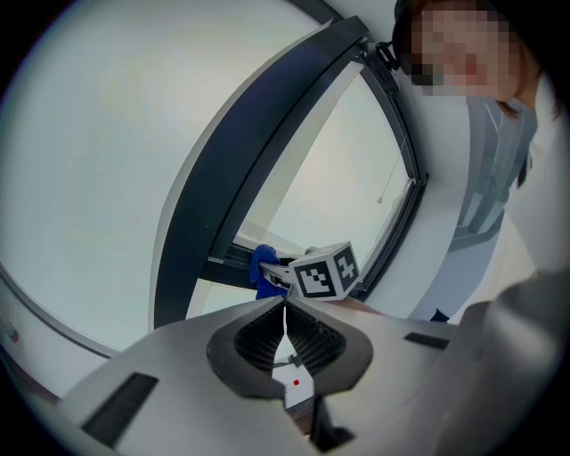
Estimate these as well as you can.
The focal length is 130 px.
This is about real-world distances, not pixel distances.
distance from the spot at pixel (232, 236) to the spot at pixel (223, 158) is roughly 5.6 inches
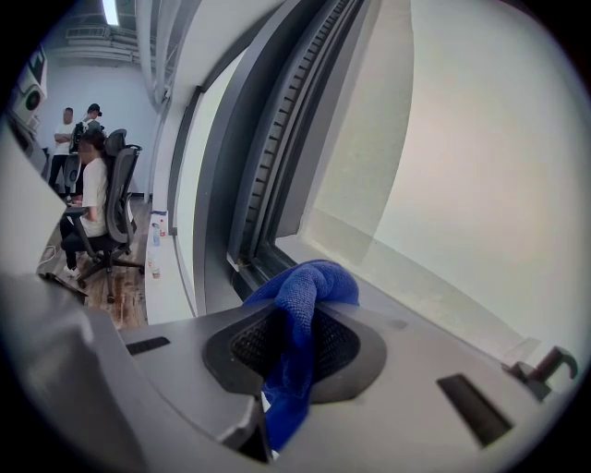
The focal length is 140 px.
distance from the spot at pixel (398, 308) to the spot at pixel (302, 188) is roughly 6.7 inches
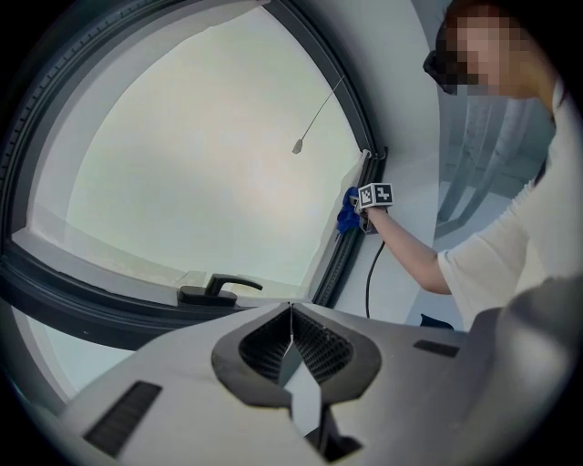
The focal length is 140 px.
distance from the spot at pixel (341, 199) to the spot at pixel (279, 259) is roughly 13.8 inches
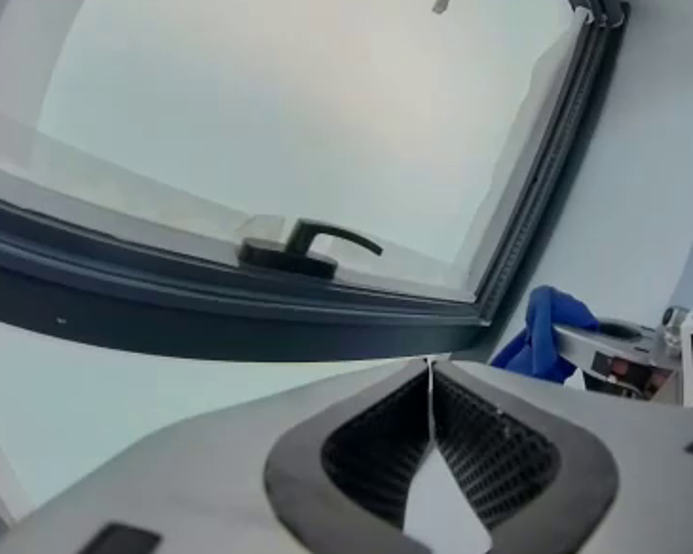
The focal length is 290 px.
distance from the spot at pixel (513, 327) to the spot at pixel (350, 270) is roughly 14.4 inches
